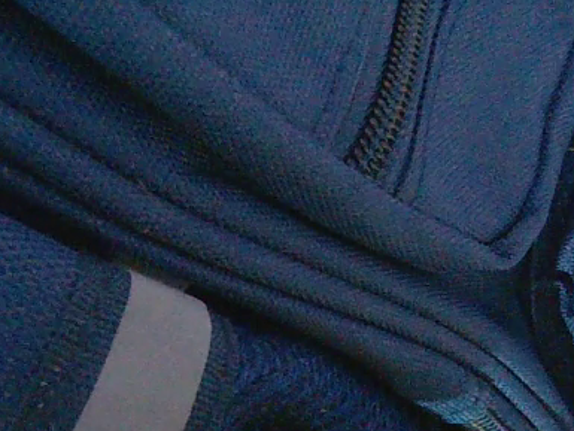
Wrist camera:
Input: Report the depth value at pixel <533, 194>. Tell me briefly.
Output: Roughly 10.8 centimetres from the viewpoint.
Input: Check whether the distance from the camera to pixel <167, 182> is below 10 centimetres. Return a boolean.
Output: True
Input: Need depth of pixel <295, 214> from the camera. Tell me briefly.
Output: 8.2 centimetres.
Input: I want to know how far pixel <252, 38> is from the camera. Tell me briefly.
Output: Close to 7.9 centimetres.
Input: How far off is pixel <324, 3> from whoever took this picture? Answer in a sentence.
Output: It's roughly 8.5 centimetres from the lens.
